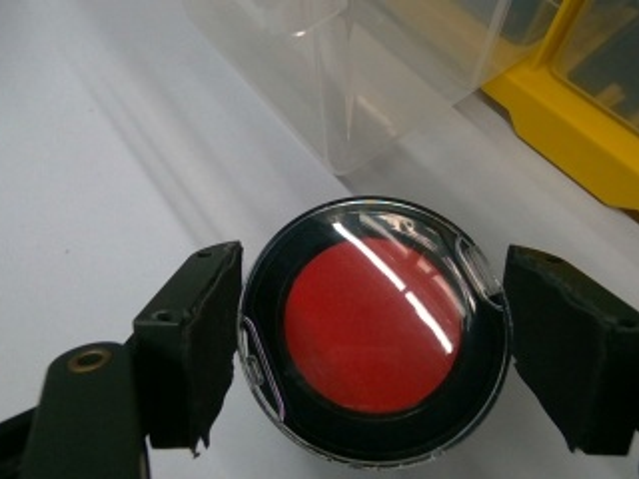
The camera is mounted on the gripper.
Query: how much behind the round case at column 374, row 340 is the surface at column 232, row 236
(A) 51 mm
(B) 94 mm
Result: B
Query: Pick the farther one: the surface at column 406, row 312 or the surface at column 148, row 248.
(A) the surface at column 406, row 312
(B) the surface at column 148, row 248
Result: B
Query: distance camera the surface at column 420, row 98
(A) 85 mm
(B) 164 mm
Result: B
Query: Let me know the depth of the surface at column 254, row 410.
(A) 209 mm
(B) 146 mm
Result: B
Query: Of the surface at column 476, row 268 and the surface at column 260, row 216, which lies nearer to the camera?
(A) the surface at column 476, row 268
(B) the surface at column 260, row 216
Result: A
